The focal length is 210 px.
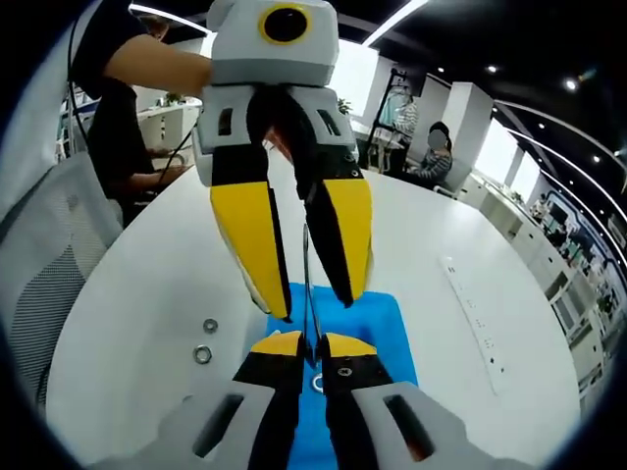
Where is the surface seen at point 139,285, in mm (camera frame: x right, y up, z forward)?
(-211, -59, 181)

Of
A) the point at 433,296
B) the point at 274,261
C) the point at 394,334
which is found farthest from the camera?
the point at 433,296

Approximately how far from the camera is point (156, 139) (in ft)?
8.380

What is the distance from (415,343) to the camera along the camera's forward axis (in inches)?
8.06

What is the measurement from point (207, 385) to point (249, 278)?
0.498 ft

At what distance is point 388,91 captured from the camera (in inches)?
56.77

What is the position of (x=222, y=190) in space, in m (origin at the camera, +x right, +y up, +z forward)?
(-0.032, 0.015, 0.066)

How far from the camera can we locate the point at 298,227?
0.344m

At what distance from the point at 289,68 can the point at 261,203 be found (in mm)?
91

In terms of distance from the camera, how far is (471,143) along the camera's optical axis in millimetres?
2964

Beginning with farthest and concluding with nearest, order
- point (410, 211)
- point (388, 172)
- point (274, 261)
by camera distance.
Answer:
1. point (388, 172)
2. point (410, 211)
3. point (274, 261)

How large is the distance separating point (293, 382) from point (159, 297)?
0.672 ft

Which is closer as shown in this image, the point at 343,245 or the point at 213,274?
the point at 343,245

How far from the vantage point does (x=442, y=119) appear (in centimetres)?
334.5

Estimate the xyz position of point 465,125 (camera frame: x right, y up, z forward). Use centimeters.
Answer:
(291.2, 214.0, 276.5)

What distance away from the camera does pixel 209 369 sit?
14.1 cm

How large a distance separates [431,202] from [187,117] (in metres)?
3.532

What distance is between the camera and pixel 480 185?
7.199ft

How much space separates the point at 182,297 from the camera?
19.1cm

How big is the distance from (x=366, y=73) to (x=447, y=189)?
10.235ft

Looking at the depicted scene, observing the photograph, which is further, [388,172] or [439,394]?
[388,172]

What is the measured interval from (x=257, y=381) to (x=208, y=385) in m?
0.126

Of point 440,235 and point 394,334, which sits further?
point 440,235
